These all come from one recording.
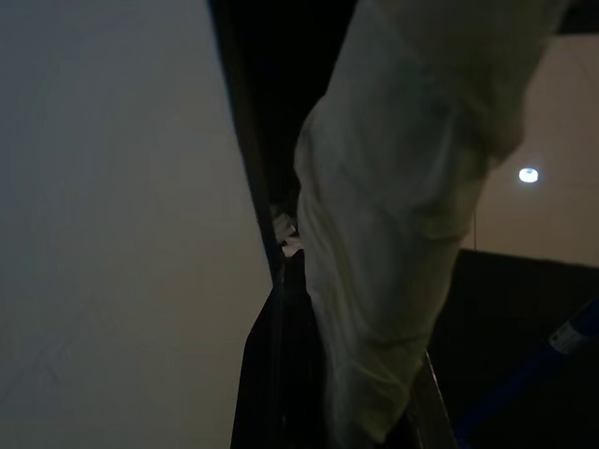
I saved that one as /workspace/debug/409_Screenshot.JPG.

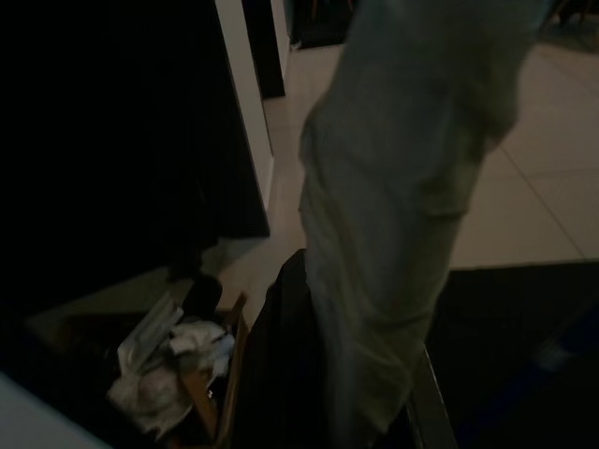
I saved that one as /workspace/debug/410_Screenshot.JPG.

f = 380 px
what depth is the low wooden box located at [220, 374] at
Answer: 0.739 meters.
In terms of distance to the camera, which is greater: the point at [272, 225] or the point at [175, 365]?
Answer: The point at [272, 225].
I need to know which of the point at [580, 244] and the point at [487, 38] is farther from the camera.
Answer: The point at [580, 244].
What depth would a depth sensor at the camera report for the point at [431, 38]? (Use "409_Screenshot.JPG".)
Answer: 0.051 meters.
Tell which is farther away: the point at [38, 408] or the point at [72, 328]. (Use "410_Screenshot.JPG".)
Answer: The point at [72, 328].
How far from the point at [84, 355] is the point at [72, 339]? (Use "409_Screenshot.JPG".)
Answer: 0.018 meters.
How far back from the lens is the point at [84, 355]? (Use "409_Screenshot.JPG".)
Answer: 0.266 meters.
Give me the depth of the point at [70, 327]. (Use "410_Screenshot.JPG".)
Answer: 0.843 meters.
